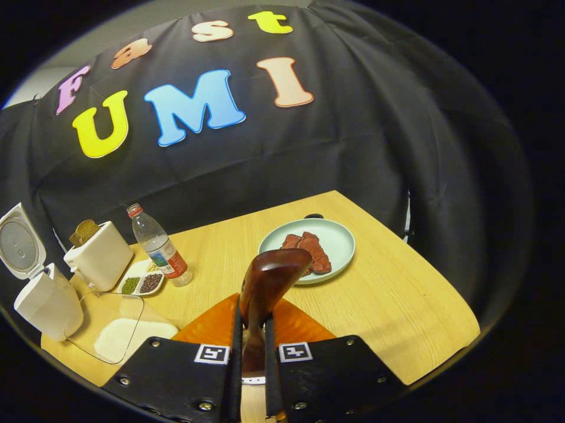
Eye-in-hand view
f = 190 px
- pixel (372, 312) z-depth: 216mm
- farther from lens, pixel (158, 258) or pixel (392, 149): pixel (392, 149)
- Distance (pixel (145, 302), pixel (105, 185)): 742mm
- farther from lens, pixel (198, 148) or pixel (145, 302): pixel (198, 148)
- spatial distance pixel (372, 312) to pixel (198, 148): 738mm
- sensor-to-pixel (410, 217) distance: 656mm
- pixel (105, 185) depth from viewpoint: 550mm
